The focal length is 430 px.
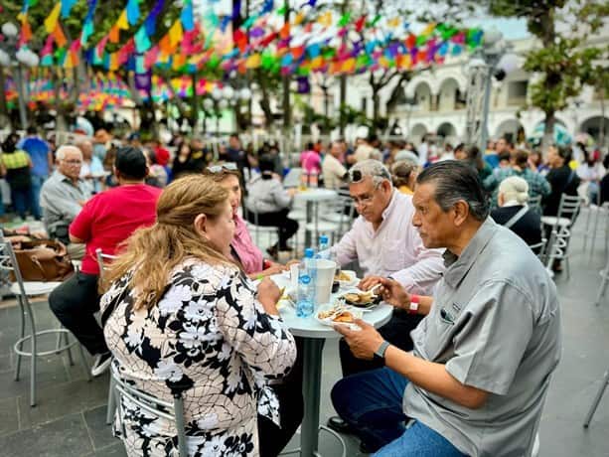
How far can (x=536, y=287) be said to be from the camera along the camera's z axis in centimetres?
123

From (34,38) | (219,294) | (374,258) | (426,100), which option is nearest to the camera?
(219,294)

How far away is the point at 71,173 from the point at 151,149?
5788 millimetres

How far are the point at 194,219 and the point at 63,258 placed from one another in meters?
2.34

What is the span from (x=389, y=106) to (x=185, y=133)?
393 inches

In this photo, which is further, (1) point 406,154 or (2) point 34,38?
(2) point 34,38

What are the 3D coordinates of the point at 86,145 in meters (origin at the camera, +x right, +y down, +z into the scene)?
(-3.35, -1.28, 6.56)

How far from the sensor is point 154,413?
129 centimetres

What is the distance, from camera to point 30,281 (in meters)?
3.13

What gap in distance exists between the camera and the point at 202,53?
13.2 m

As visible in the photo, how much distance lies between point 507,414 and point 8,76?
24.8m

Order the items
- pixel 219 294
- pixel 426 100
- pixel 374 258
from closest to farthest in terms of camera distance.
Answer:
pixel 219 294
pixel 374 258
pixel 426 100

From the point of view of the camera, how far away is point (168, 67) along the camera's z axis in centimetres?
1430

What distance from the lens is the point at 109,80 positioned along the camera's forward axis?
2317 centimetres

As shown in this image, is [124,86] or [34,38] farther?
[124,86]

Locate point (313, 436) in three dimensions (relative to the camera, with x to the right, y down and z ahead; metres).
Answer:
(0.04, 1.04, 2.13)

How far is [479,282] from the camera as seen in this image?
51.9 inches

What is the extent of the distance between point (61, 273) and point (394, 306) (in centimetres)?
251

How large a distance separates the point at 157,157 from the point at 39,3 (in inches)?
235

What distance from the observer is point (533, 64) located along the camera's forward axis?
1116 cm

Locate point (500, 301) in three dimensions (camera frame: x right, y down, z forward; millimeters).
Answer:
(548, 204, 1191)

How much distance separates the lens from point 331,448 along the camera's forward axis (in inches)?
93.0

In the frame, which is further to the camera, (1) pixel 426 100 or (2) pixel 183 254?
(1) pixel 426 100
